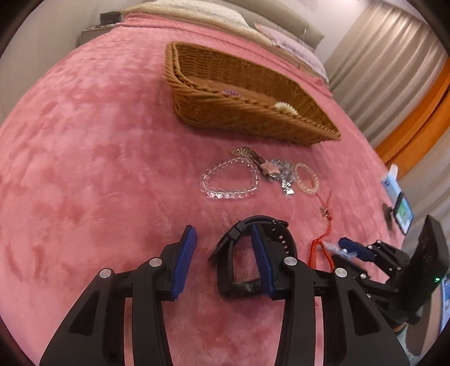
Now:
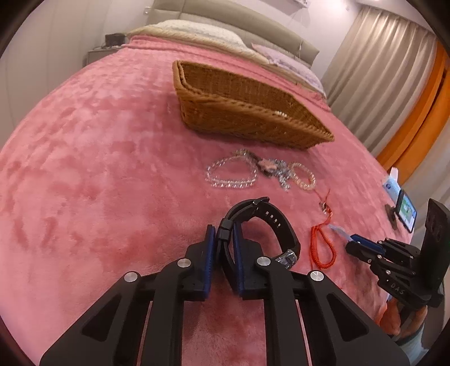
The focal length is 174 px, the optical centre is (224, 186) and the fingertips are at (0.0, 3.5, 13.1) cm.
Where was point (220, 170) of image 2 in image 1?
[218, 178]
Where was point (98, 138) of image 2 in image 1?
[80, 141]
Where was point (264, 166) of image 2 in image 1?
[267, 170]
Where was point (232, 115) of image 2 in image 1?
[233, 111]
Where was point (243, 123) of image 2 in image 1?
[245, 119]
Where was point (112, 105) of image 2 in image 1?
[96, 96]
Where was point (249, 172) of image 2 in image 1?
[250, 177]
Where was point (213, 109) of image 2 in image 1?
[211, 105]
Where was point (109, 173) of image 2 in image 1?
[92, 188]
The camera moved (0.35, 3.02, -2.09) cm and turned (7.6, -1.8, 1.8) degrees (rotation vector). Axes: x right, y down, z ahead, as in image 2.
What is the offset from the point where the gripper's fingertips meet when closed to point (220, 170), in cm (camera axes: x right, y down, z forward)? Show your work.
Same point in image 1: (218, 178)
Lens distortion: small
Without the rotation = (218, 178) rotated by (-7.6, 1.8, -1.8) degrees = (224, 201)
Disparity in y = 201 - 170 = 31 px
Pixels from centre = 201 - 186 = 15 px
Depth = (focal length * move down - pixels from centre * move ahead) / disparity = (174 * 3.02 - 15 * (-2.09)) / 31 = (525.48 - (-31.35)) / 31 = 556.83 / 31 = 18.0 cm
Right of the camera = (x - centre x) * depth / focal length = (220 - 224) * 18.0 / 174 = -0.4 cm
Down from the camera = (y - centre y) * depth / focal length = (170 - 186) * 18.0 / 174 = -1.7 cm
From the fingertips = (right, down, depth) - fingertips = (-0.4, -1.7, 18.0) - (0.0, 3.5, 13.1) = (-0.4, -5.2, 4.9) cm
If I closed now, would that point be between the fingertips? no
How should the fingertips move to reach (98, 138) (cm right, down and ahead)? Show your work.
Same point in image 1: (80, 141)
Lens distortion: significant, but it mostly cancels in the depth
Without the rotation = (80, 141) rotated by (-7.6, 1.8, -1.8) degrees = (91, 170)
Disparity in y = 170 - 138 = 32 px
Pixels from centre = 170 - 186 = -16 px
Depth = (focal length * move down - pixels from centre * move ahead) / disparity = (174 * 3.02 - (-16) * (-2.09)) / 32 = (525.48 - 33.44) / 32 = 492.04 / 32 = 15.4 cm
Right of the camera ~ -14.4 cm
Down from the camera ~ -5.5 cm
From the fingertips = (right, down, depth) - fingertips = (-14.4, -5.5, 15.4) - (0.0, 3.5, 13.1) = (-14.4, -9.0, 2.3) cm
If I closed now, would that point be between the fingertips? no
